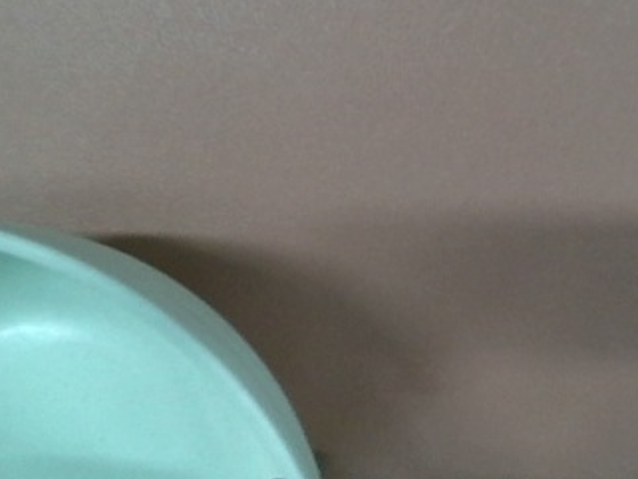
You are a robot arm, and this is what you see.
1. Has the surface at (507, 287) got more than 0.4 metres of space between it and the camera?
No
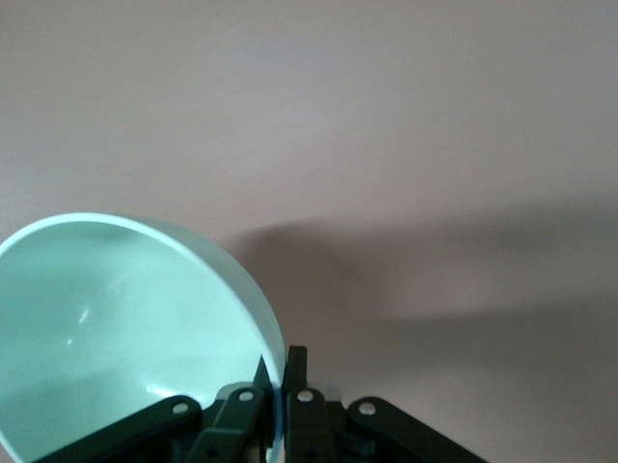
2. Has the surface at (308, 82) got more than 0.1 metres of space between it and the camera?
Yes
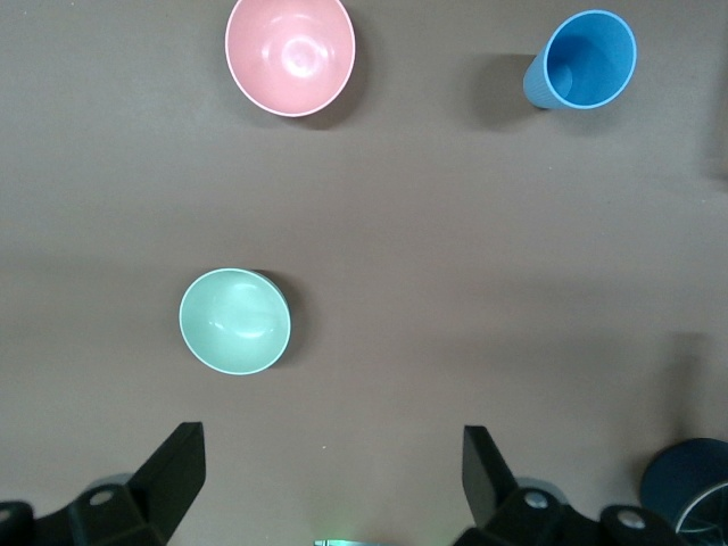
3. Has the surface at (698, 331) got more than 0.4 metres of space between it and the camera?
Yes
